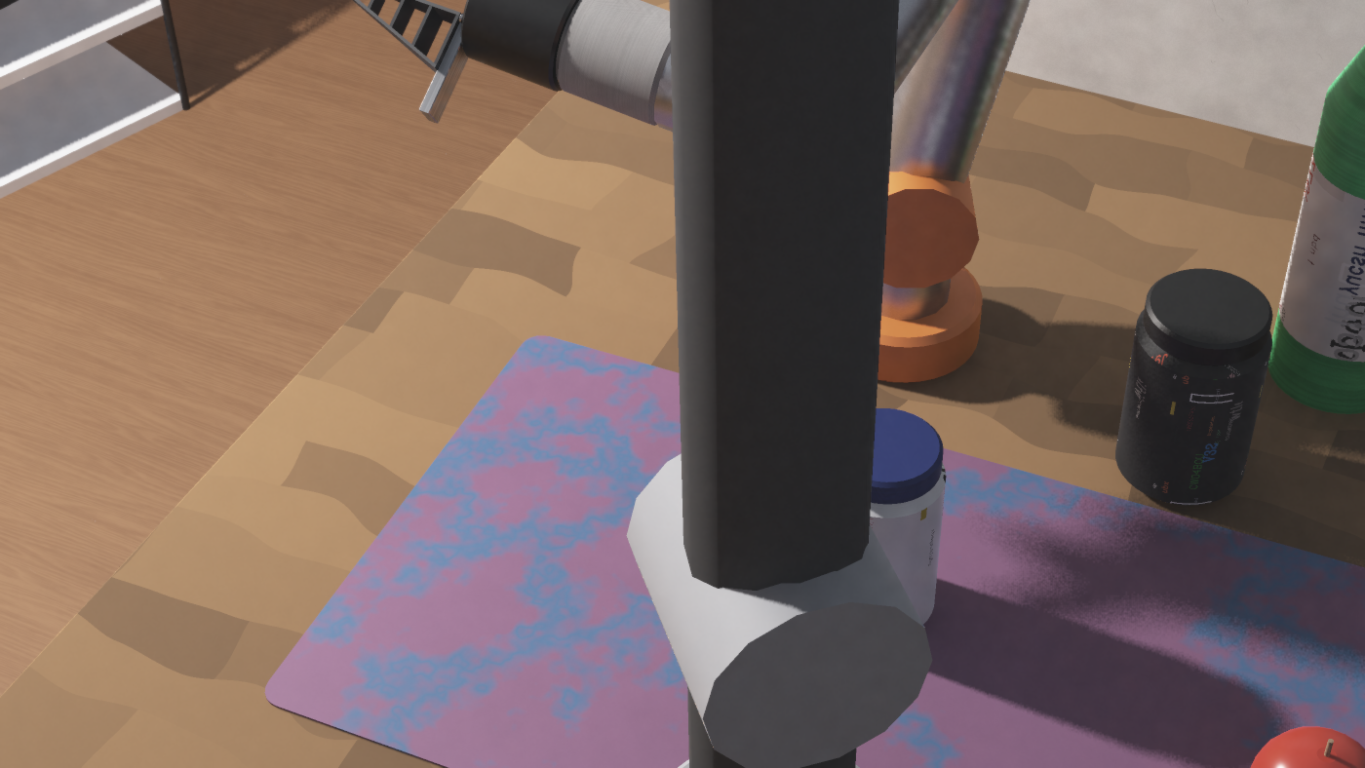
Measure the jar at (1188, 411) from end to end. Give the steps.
Real size: about 13.0 cm
Edges: (1170, 503), (1217, 270)
Size in pixels = sqrt((1217 - 1170)^2 + (503 - 270)^2) = 238 px
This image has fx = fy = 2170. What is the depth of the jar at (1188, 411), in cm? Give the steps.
Distance from the camera = focal length * real size / size in pixels = 2170 * 13.0 / 238 = 118.5 cm
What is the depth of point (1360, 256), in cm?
116.7
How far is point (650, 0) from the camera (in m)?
1.578
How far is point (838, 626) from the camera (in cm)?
81.6
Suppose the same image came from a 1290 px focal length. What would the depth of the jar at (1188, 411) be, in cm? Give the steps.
Distance from the camera = focal length * real size / size in pixels = 1290 * 13.0 / 238 = 70.5 cm
